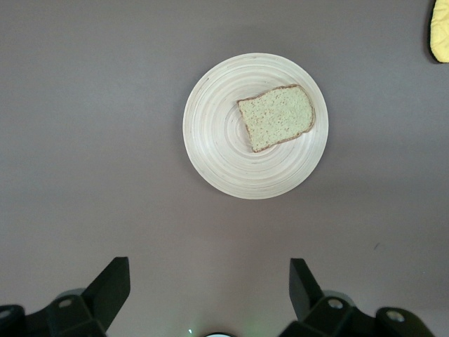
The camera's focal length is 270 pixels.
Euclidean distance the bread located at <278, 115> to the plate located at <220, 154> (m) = 0.148
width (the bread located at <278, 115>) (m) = 0.139
